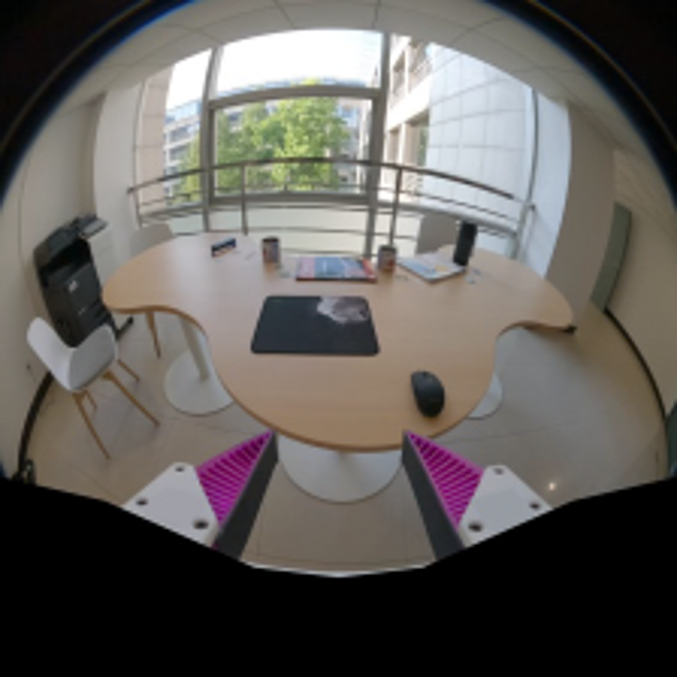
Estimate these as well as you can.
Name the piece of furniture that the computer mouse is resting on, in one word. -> Table
Could you estimate how far the dark mouse seen at (427, 394) is from the camera in inches? Roughly is fine. -> 19
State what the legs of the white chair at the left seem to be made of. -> The chair's legs seem to be made of wood.
please estimate depth for the book seen at (333, 267)
(in inches) Roughly is fine. -> 37
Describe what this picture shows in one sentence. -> A fisheye view from above a gripper shows a curvy light wooden table with a mouse, a black mat, mugs and magazines on it, in a room with a large window looking out on trees and buildings.
What is the depth value of the black mouse mat seen at (315, 324) in inches? Roughly is fine. -> 26
The round light wooden table seen at (213, 318) further away than the spot at pixel (243, 270)? -> no
